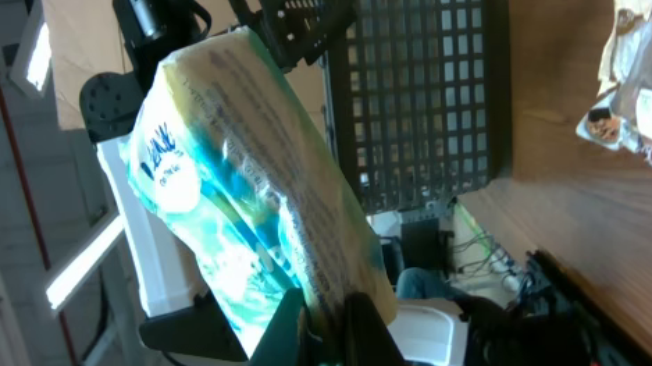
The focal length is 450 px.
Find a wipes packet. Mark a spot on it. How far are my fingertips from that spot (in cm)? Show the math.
Where the fingertips would meet: pixel (339, 314), depth ≈ 9.5 cm
Wipes packet: pixel (235, 176), depth ≈ 8.8 cm
Forward = object depth − fingertip depth = 8.8 − 9.5 = -0.7 cm
Right of the fingertips ≈ -2.0 cm
Down from the fingertips ≈ -2.9 cm
Straight-line distance = √(forward² + right² + down²) = √((-0.7)² + (-2.0)² + (-2.9)²) = 3.6 cm
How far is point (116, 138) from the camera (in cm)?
41.5
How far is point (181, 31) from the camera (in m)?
0.426
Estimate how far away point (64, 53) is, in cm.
86.8
